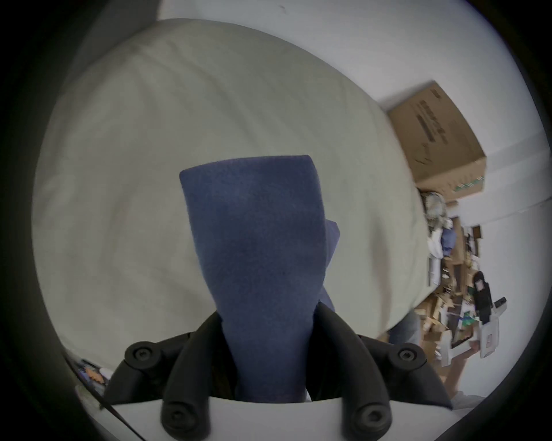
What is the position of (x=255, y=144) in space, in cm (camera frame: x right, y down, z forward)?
(-3.4, -12.8, 25.0)

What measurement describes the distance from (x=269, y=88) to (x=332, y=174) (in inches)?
10.05

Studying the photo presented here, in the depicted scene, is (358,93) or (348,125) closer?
(348,125)

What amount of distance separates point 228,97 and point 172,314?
1.198ft

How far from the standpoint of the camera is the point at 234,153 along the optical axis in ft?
0.757

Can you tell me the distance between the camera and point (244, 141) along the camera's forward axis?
242 mm

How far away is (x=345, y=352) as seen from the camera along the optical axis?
45mm

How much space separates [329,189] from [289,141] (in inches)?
4.79

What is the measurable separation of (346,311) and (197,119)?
43.7 centimetres

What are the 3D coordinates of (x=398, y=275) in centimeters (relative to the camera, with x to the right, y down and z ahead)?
(38.1, 17.0, 39.5)

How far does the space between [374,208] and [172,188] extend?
17.23 inches

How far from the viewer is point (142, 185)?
163 millimetres

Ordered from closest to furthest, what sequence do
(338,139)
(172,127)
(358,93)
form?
1. (172,127)
2. (338,139)
3. (358,93)

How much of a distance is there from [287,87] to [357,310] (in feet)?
1.826

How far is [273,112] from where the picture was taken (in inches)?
11.24

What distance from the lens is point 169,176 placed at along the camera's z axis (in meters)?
0.182

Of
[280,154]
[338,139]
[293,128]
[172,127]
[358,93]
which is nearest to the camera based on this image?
[172,127]

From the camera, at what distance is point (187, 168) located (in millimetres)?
195

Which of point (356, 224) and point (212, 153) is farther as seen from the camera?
point (356, 224)

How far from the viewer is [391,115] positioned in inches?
31.39

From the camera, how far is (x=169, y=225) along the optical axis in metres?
0.173

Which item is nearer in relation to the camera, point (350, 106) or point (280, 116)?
point (280, 116)

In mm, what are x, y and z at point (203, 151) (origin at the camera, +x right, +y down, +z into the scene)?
(-106, -102, 209)
